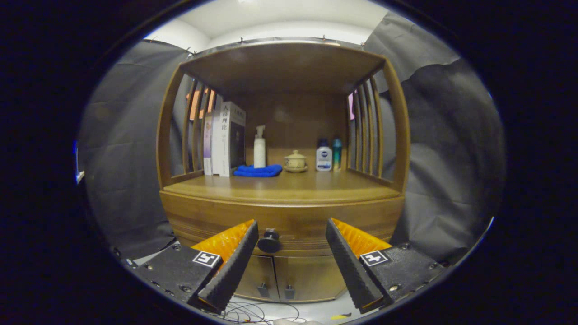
**How far does the camera sit from the point at (350, 221)?**
24.5 centimetres

**How far does the camera sit from the point at (337, 202)?**
24.8 centimetres

**How far does the camera sit from the point at (269, 251)?**
20.9 centimetres

**How far does the camera sit from the point at (347, 181)?**
38.2 centimetres

**How far does the camera sit from the point at (337, 119)?**
56.4 centimetres

**How far does the camera sit from the point at (398, 168)?**
25.9 centimetres

**Can you estimate how far the point at (350, 221) is from the point at (337, 202)?**
5.3 centimetres

**How far is the point at (316, 192) from me, looking through this camera?**
29.3 centimetres

